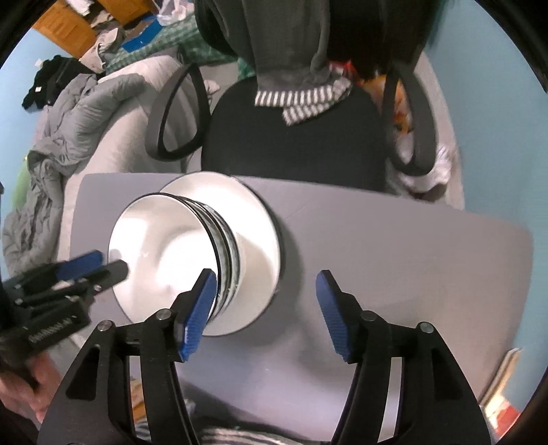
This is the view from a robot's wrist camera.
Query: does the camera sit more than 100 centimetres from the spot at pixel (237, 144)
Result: no
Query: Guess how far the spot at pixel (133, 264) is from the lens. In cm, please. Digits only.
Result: 16
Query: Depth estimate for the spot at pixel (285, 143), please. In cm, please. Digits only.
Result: 49
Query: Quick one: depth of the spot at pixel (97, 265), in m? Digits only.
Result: 0.16
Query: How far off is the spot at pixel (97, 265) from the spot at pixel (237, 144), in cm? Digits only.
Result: 43
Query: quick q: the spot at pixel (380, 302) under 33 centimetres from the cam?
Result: yes
